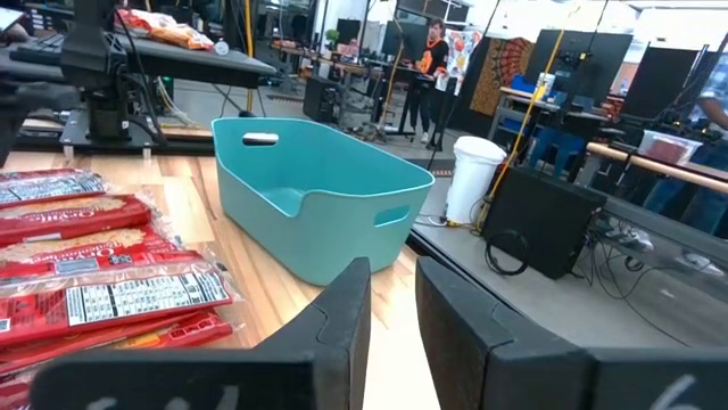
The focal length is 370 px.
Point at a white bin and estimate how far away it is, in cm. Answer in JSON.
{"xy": [479, 154], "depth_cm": 258.7}
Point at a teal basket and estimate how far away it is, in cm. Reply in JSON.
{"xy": [322, 195], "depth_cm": 34.8}
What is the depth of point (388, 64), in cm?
433.9
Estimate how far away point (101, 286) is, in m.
0.271
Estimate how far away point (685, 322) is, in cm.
219.3
